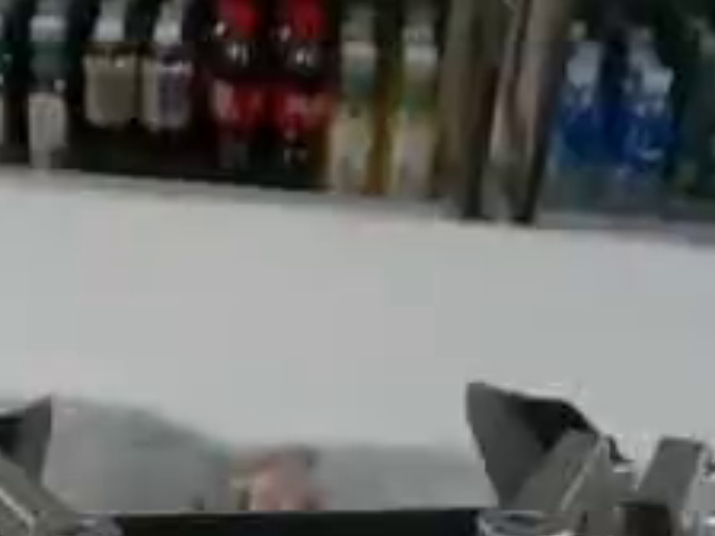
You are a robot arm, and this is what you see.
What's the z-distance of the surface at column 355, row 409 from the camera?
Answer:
Approx. 34.3 cm.
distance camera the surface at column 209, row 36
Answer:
Approx. 119.7 cm.
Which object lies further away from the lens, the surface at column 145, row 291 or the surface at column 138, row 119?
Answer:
The surface at column 138, row 119.
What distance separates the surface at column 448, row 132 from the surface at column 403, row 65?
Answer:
Approx. 10.3 cm.
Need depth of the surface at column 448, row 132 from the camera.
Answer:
Approx. 124.9 cm.
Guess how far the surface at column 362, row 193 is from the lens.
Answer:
Approx. 126.5 cm.
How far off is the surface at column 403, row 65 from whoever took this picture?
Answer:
Approx. 119.6 cm.
